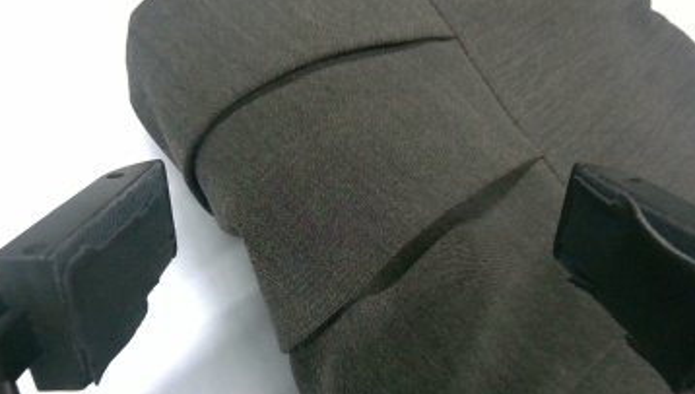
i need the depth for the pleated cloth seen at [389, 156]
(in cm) 10.3
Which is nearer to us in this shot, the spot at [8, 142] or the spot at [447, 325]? spot at [447, 325]
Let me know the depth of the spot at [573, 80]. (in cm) 15.5
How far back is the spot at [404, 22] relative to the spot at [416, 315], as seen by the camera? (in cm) 3.3
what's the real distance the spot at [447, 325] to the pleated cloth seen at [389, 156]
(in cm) 4.2
